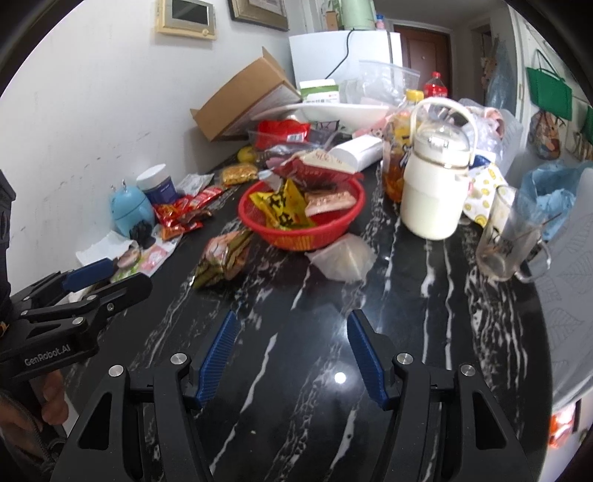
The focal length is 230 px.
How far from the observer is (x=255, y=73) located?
385 millimetres

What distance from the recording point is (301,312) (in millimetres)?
244

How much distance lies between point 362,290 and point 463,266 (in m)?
0.156

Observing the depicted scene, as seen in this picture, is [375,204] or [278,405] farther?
[375,204]

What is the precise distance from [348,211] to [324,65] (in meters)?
0.913

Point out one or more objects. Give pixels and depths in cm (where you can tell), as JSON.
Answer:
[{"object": "clear plastic bag", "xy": [340, 258]}, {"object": "brown snack packet", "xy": [222, 259], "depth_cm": 24.1}, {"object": "red basket", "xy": [300, 215]}]

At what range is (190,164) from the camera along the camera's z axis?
55.8 cm

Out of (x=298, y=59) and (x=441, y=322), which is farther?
(x=298, y=59)

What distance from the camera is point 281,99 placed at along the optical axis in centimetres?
49.9

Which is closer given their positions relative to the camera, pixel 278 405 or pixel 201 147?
pixel 278 405

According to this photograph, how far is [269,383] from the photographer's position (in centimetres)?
19.0

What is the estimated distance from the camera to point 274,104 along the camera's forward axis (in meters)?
0.503

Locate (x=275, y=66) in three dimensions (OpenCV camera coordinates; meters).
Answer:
(-0.042, -0.480, 0.442)

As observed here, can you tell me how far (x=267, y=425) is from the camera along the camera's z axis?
0.159 metres

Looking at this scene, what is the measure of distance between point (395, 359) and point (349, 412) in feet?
0.430

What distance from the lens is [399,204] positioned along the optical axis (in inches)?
14.49

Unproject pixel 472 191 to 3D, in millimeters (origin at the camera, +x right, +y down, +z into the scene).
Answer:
(317, -109, 298)

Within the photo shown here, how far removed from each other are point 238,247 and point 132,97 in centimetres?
45.1
